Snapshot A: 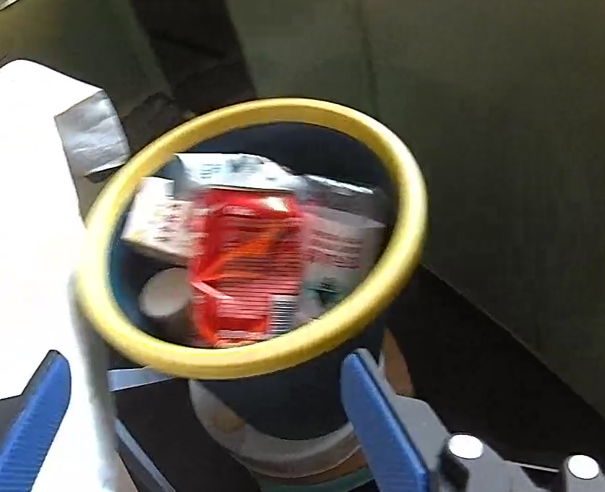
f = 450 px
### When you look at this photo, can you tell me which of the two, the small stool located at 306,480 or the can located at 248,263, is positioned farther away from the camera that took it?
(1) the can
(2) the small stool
2

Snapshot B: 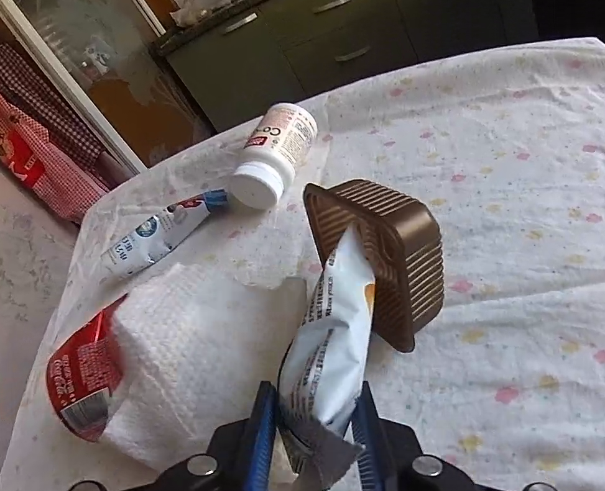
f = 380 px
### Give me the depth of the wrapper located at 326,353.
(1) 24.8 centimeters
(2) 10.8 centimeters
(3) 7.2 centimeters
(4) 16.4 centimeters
2

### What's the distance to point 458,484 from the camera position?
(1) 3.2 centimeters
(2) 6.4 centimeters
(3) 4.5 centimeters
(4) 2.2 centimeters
2

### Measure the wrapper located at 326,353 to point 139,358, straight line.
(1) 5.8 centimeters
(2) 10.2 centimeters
2

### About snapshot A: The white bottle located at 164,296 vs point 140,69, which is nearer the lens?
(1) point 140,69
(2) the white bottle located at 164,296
2

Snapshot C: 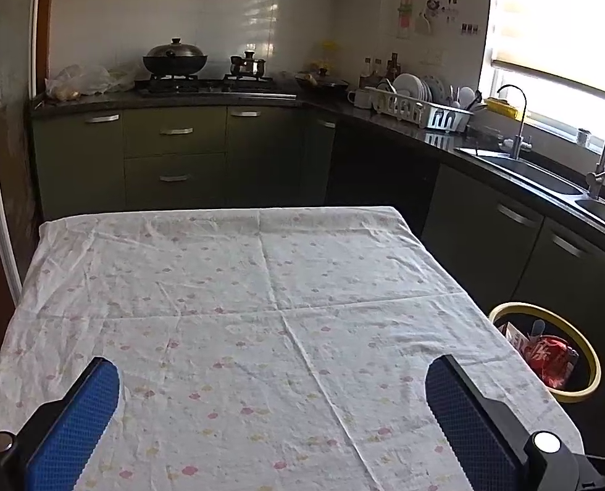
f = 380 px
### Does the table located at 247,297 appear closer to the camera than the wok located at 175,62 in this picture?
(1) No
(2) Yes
2

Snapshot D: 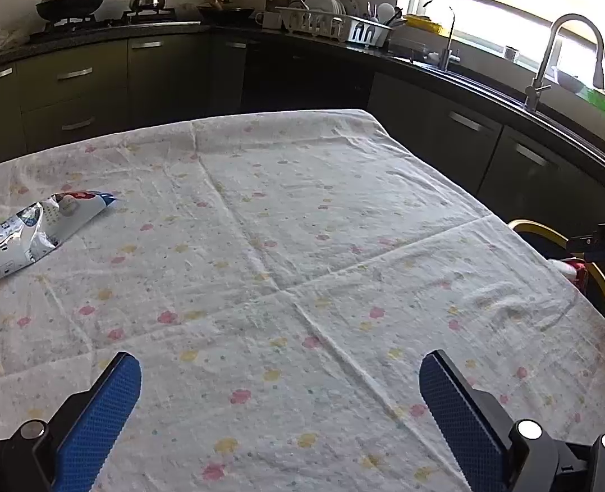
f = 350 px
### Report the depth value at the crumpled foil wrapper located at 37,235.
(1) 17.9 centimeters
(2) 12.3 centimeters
1

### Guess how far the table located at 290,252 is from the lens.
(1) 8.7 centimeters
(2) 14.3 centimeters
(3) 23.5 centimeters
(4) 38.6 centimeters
3

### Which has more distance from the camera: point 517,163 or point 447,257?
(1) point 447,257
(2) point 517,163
2

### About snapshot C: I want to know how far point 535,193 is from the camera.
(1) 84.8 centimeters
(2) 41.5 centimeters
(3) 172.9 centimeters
1

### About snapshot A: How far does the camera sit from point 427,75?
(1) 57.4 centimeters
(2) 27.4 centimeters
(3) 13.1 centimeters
1

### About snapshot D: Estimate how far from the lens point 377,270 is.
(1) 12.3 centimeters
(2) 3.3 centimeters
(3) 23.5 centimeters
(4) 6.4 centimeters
3

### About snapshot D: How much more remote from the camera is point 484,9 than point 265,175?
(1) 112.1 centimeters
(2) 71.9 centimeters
2

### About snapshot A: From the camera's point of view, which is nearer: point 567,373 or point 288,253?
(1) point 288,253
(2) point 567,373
1

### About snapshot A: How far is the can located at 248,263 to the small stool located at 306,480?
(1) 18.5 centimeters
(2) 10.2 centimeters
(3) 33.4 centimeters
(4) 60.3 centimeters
3

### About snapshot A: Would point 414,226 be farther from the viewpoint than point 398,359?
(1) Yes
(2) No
2

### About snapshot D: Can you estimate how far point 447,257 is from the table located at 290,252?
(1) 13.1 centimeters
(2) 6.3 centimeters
1

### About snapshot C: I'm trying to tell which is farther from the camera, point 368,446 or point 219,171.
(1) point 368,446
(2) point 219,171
2

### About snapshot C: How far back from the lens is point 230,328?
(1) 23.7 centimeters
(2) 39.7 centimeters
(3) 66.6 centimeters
2

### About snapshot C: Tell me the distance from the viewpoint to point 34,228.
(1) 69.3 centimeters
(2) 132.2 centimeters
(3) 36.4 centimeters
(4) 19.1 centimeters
2

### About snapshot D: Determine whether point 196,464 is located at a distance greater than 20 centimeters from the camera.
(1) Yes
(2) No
2

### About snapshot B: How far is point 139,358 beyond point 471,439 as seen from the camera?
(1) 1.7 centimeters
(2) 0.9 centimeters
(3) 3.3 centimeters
3

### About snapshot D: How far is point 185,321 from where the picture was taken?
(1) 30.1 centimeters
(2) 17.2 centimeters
2

